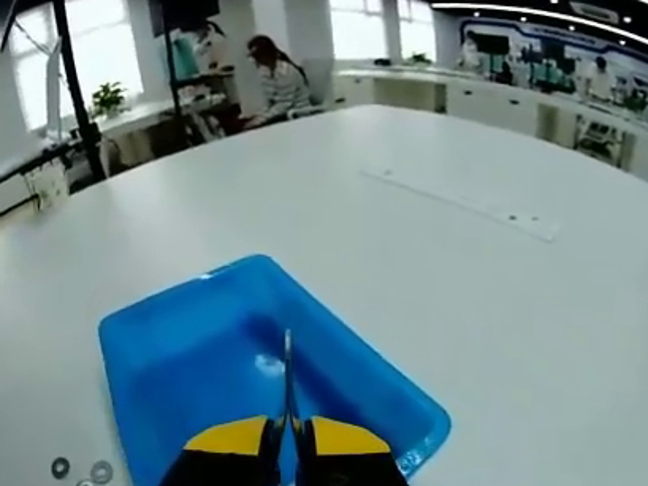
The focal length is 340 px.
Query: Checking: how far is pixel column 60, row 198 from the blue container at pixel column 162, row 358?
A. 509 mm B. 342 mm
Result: A.
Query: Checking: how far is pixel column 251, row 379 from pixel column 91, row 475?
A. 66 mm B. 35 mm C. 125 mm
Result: C.
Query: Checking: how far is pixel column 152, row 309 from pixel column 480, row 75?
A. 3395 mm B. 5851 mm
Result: B.
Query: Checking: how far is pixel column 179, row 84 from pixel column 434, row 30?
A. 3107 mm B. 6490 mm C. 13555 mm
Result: B.
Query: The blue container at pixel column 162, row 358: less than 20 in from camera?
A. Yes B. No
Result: A.
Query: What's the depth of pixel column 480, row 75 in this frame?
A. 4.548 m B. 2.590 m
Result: A.
